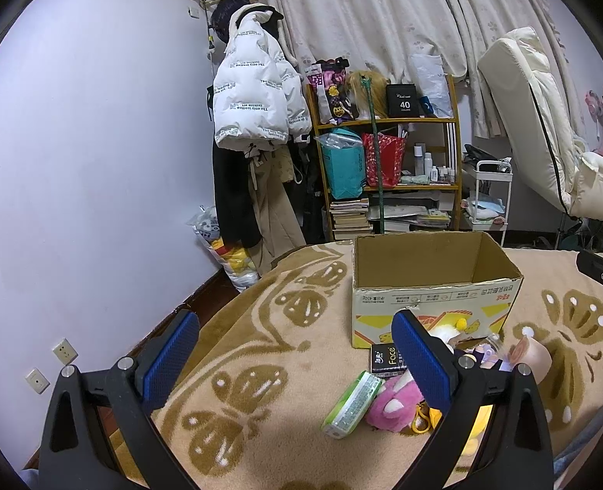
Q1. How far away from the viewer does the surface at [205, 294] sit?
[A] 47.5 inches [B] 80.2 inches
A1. A

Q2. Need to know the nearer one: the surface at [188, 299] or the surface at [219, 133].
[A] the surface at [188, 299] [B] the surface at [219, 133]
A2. B

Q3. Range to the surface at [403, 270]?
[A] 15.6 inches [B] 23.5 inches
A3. A

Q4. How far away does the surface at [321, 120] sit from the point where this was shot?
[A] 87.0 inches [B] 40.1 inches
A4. B

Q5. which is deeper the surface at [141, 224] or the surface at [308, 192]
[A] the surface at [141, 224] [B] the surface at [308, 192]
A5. B

